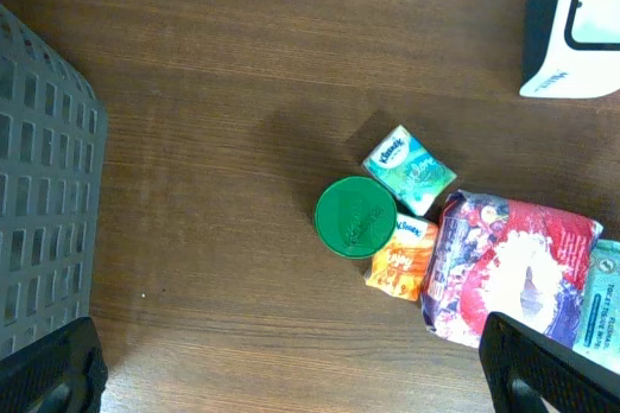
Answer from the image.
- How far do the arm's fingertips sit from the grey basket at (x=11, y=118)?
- Around 25.6cm
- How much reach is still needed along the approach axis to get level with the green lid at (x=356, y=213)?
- Around 20.3cm
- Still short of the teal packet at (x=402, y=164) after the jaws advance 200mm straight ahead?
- Yep
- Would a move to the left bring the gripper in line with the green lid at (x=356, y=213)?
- Nope
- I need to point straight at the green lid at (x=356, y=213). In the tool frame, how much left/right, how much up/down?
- Right: 5.0cm; down: 7.3cm
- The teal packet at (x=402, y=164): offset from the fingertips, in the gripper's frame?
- Right: 10.1cm; down: 5.6cm; forward: 26.8cm
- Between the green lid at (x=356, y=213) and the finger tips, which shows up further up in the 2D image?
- The green lid at (x=356, y=213)
